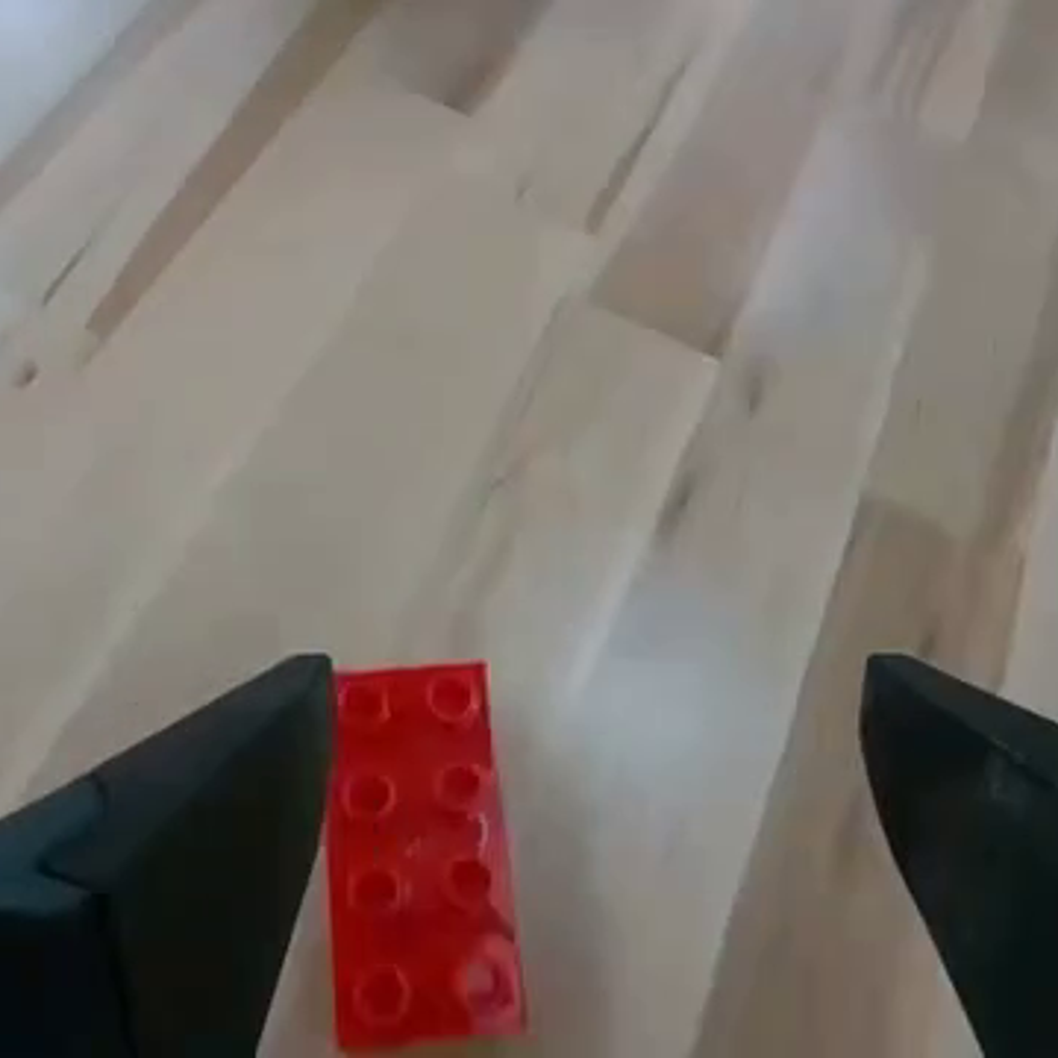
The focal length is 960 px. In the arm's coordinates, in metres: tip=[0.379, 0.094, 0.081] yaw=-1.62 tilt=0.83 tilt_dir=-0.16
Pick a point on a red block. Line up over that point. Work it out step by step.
Red block: pixel (427, 956)
Where the gripper would land: (517, 840)
Error right in the image ≈ -0.018 m
Error up in the image ≈ -0.023 m
Image right, in the arm's axes = (cos(yaw), sin(yaw)) = (cos(-1.62), sin(-1.62)) = (-0.049, -0.999)
Image up, in the arm's axes = (-sin(yaw), cos(yaw)) = (0.999, -0.049)
Move = error right × image right + error up × image up = -0.018 × (-0.049, -0.999) + (-0.023) × (0.999, -0.049) = (-0.022, 0.019) m
Target = tip + move = (0.379, 0.094) + (-0.022, 0.019) = (0.357, 0.113) m
Distance to move = √((-0.022)² + 0.019²) = 0.029 m
Lined up to begin with (within 0.02 m)? 0.029 ≥ 0.02, so no
